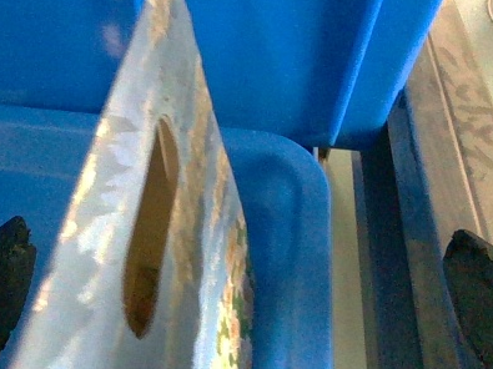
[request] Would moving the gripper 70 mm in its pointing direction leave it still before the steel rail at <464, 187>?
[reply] yep
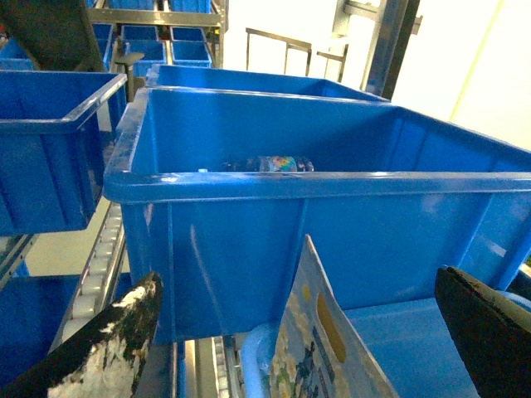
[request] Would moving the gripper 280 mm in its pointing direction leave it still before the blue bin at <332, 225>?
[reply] nope
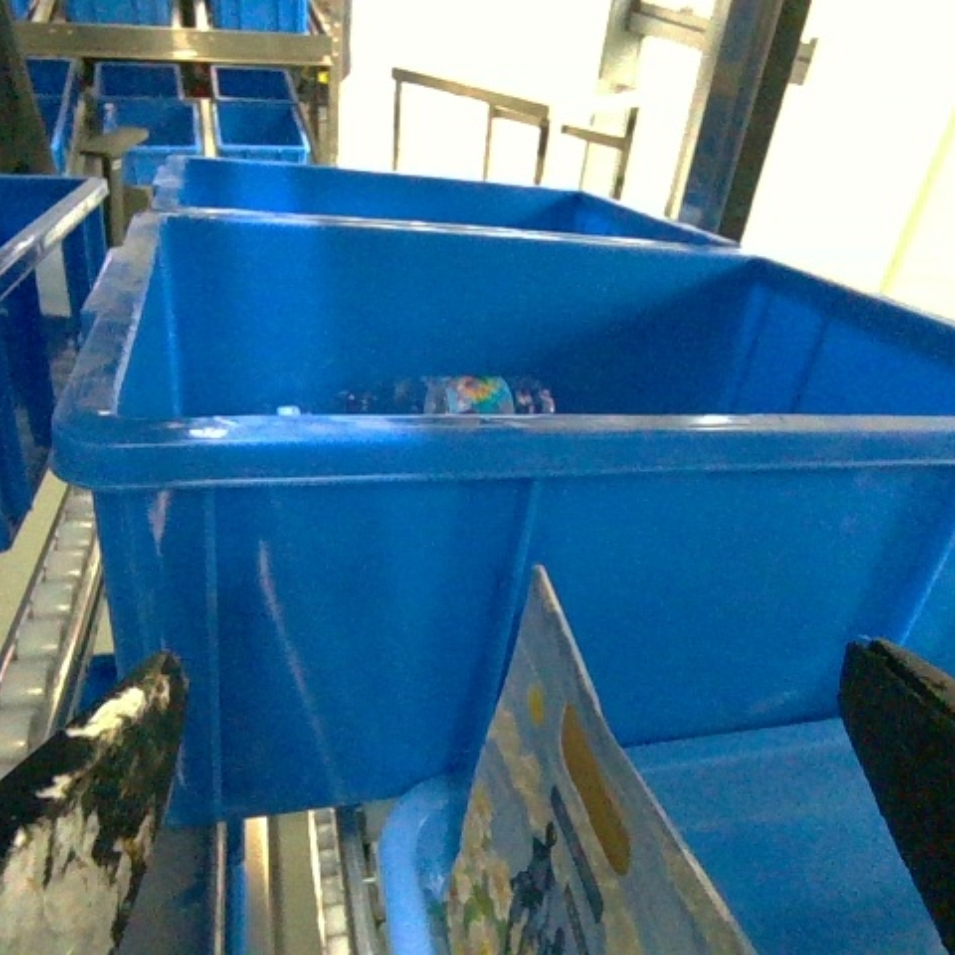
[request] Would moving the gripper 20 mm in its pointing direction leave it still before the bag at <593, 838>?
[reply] yep
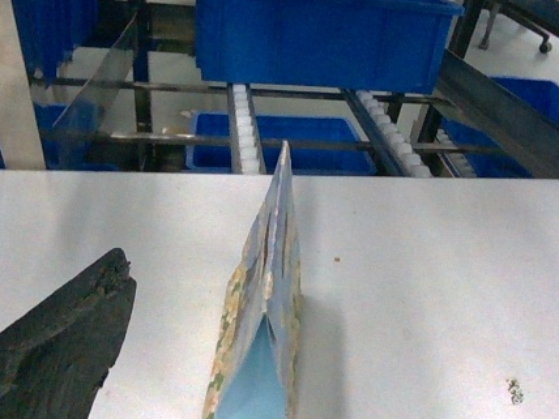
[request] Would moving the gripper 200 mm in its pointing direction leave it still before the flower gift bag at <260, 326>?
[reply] nope
